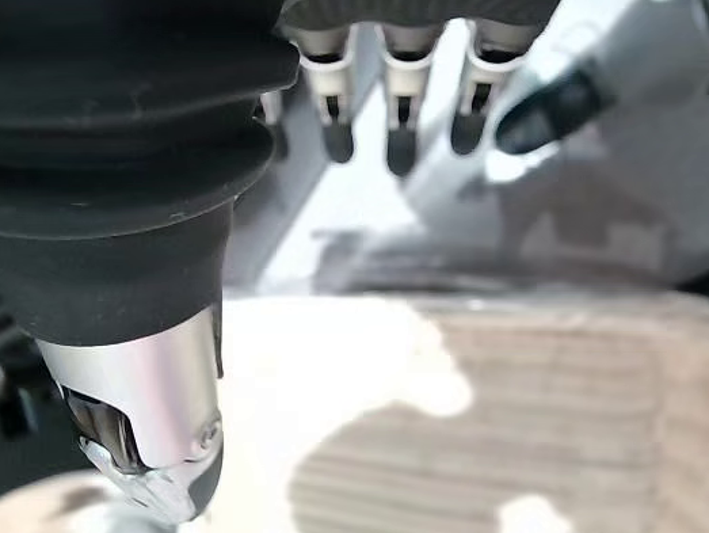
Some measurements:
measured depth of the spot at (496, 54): 128 millimeters
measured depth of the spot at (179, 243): 67 millimeters
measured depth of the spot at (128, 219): 53 millimeters
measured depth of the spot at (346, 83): 151 millimeters
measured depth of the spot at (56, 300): 65 millimeters
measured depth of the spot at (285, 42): 59 millimeters
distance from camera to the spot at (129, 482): 88 millimeters
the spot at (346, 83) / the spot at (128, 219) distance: 118 millimeters
